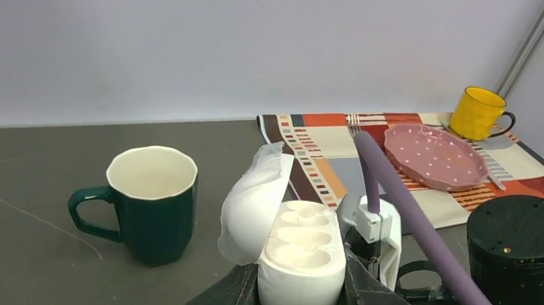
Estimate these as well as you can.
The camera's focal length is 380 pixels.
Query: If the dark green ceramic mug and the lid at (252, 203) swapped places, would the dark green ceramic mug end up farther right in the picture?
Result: yes
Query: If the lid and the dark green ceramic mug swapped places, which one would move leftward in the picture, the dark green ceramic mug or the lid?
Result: the lid
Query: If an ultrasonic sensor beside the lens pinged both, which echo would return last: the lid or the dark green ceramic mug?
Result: the dark green ceramic mug
